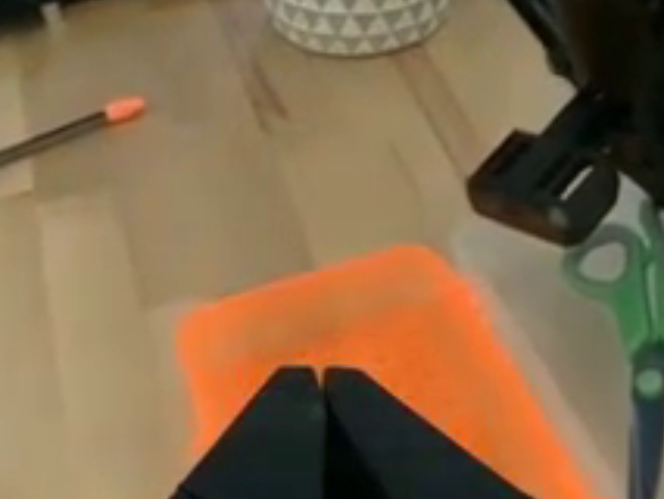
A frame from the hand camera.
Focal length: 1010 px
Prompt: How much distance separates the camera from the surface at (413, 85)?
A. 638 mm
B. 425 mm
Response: A.

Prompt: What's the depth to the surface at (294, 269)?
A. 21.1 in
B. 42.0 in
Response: A.

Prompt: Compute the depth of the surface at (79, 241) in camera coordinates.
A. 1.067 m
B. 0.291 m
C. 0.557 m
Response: C.

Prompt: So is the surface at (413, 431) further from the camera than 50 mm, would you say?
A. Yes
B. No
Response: A.

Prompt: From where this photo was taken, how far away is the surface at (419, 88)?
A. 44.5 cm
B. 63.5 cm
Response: B.

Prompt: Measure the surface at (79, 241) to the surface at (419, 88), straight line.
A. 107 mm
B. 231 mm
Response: B.

